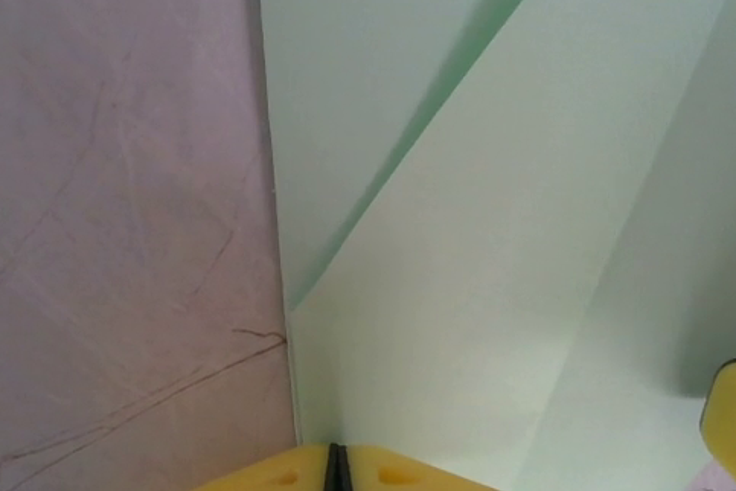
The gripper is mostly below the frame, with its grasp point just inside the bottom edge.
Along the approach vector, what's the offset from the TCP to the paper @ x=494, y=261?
1.3 cm
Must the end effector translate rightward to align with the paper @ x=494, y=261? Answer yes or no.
Yes
